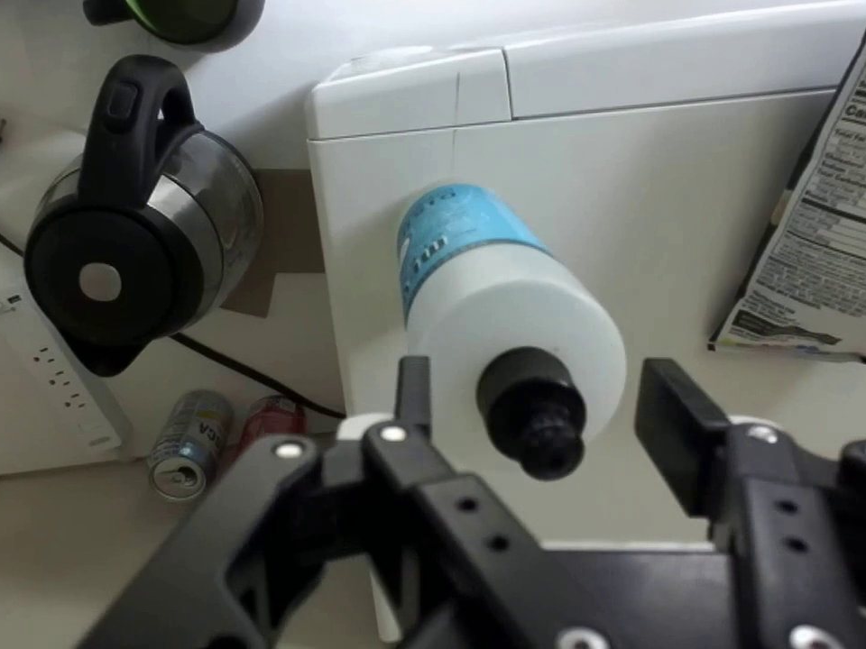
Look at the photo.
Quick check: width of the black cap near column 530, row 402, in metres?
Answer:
0.026 m
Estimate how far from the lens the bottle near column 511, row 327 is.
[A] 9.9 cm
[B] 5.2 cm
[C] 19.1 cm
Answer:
[C]
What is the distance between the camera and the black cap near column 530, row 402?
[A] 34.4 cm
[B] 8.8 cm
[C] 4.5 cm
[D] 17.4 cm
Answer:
[D]
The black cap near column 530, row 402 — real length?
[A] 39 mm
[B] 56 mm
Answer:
[A]
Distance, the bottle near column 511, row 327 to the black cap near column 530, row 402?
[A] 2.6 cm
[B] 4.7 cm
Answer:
[A]
